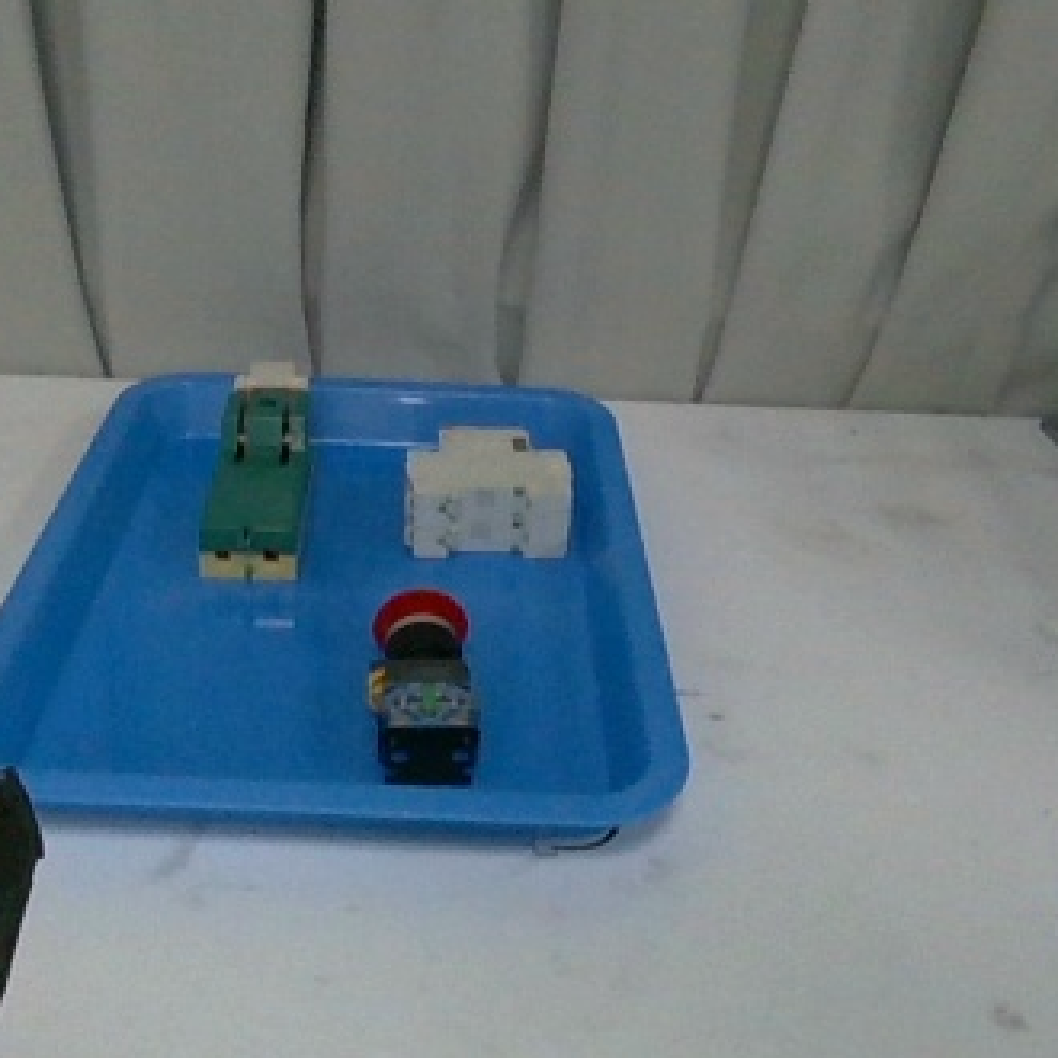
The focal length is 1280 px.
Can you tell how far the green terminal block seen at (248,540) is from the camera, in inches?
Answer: 22.5 in.
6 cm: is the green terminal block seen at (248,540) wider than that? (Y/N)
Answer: N.
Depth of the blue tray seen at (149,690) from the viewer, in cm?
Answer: 51.5 cm.
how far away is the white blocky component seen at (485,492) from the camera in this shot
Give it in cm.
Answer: 59.1 cm.
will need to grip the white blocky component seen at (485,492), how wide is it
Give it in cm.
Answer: 7.5 cm.
